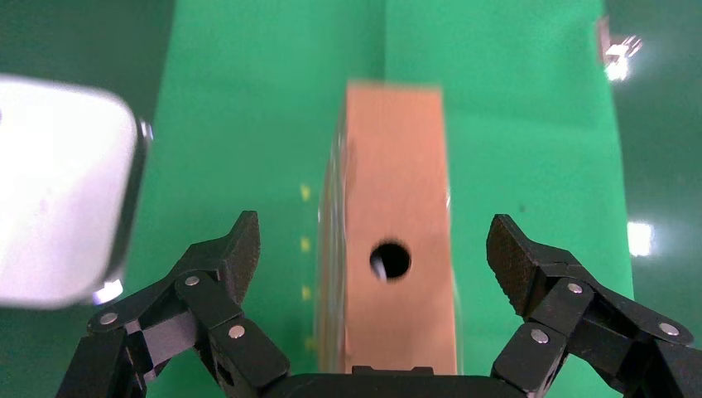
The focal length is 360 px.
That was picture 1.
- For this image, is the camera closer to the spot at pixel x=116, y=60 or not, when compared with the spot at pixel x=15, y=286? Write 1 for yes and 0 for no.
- 0
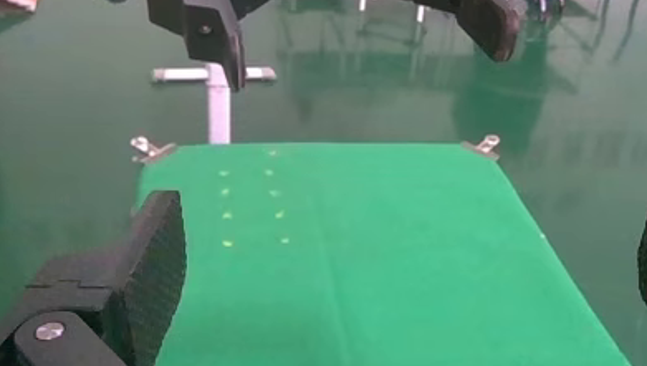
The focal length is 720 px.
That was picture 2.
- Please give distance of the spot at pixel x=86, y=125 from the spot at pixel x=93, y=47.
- ~748 mm
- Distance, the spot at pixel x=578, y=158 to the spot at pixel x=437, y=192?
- ~1759 mm
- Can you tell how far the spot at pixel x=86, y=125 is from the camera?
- ~2628 mm
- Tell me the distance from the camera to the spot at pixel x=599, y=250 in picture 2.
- ~2261 mm
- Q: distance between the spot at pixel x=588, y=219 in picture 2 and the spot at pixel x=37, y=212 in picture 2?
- ~1754 mm
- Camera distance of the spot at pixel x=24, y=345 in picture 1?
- ~395 mm
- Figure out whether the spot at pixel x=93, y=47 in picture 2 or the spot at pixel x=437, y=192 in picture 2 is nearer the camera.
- The spot at pixel x=437, y=192 in picture 2
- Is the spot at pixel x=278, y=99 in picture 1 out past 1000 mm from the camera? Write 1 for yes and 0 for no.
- 0
